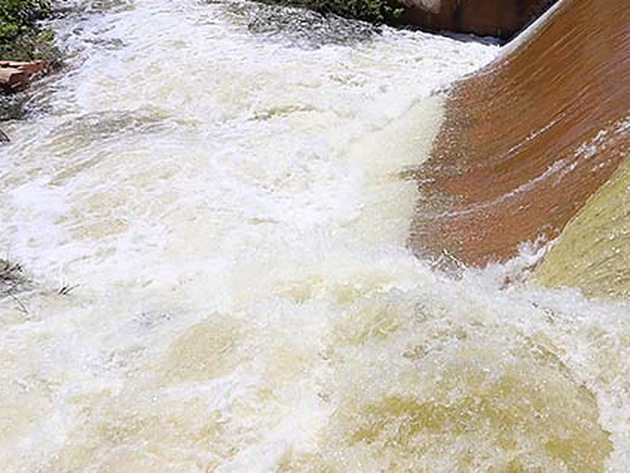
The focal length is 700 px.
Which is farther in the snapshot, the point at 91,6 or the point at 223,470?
the point at 91,6

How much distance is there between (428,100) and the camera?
10934mm

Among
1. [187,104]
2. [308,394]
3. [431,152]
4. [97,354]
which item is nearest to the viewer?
[308,394]

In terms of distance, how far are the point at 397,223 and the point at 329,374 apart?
9.95ft

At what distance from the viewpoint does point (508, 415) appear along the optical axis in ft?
14.4

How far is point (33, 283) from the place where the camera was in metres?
7.52

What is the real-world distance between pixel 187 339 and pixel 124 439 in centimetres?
101

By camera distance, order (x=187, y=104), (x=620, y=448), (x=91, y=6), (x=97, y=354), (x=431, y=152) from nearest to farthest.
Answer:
(x=620, y=448) < (x=97, y=354) < (x=431, y=152) < (x=187, y=104) < (x=91, y=6)

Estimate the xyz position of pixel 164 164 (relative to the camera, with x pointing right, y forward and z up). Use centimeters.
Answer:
(-187, 955, 96)

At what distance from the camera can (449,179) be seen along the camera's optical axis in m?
8.59

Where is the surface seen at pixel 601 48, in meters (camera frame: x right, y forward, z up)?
(3.90, 8.96, 2.57)

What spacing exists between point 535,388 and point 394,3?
11.9 metres

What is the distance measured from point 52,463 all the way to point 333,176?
193 inches

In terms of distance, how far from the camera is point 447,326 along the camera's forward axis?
5.16 metres

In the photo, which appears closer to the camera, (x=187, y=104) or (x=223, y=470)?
(x=223, y=470)

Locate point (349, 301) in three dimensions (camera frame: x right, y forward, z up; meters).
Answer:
(0.32, 6.05, -0.53)

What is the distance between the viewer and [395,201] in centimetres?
843

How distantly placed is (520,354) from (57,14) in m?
14.2

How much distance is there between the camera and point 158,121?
10961 millimetres

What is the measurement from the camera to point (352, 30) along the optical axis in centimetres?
1404

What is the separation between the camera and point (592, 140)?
7144 mm

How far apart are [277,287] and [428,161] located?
3.46 meters

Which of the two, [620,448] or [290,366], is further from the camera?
[290,366]
